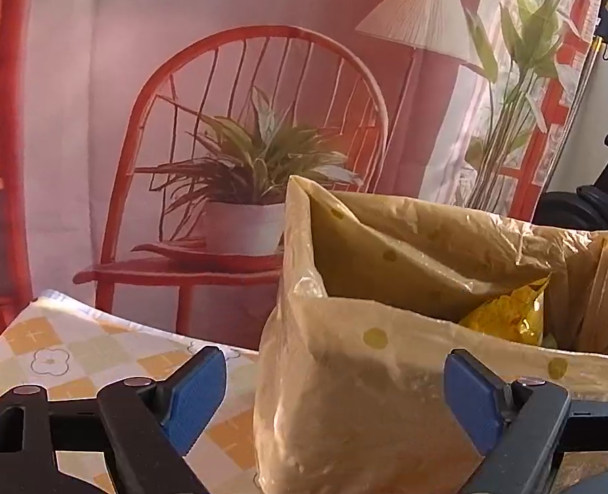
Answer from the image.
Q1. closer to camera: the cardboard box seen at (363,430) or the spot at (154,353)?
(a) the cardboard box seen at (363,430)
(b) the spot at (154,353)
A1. (a)

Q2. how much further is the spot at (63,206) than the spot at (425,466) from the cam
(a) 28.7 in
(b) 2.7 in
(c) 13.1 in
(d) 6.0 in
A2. (c)

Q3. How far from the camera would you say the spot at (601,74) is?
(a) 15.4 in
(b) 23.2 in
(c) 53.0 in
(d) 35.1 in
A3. (c)

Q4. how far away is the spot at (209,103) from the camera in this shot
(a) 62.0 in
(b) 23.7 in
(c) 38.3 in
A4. (b)

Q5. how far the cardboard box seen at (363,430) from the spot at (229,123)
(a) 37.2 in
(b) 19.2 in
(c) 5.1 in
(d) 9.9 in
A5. (b)

